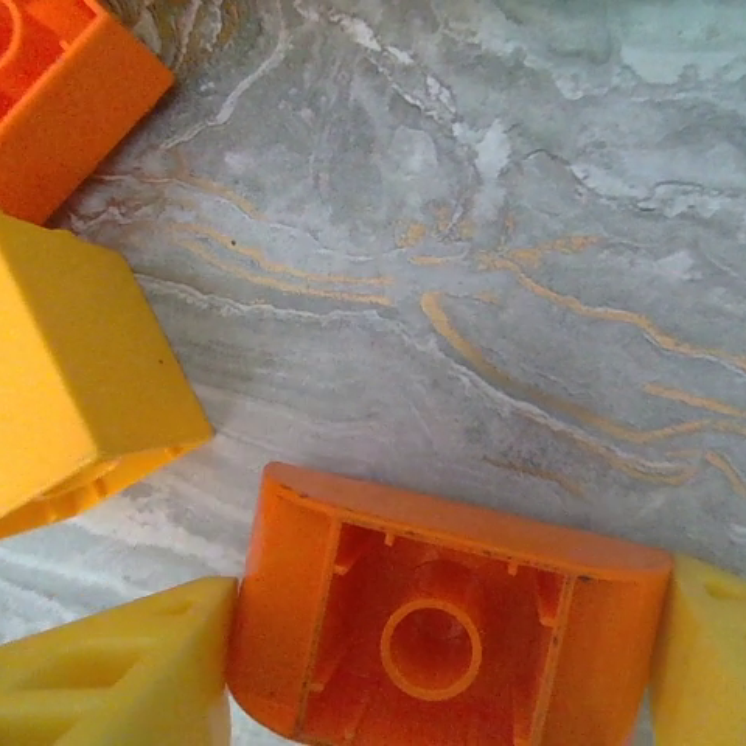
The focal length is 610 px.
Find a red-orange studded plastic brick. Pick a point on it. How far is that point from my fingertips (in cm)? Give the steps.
Where the fingertips would meet: pixel (441, 603), depth ≈ 9.3 cm
Red-orange studded plastic brick: pixel (406, 617), depth ≈ 8.6 cm
Forward = object depth - fingertip depth = 8.6 - 9.3 = -0.7 cm
Right of the fingertips ≈ -0.5 cm
Down from the fingertips ≈ -0.1 cm
Total distance = √(forward² + right² + down²) = √((-0.7)² + (-0.5)² + (-0.1)²) = 0.9 cm
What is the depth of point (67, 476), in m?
0.078
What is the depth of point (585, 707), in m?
0.078
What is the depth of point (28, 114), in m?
0.090
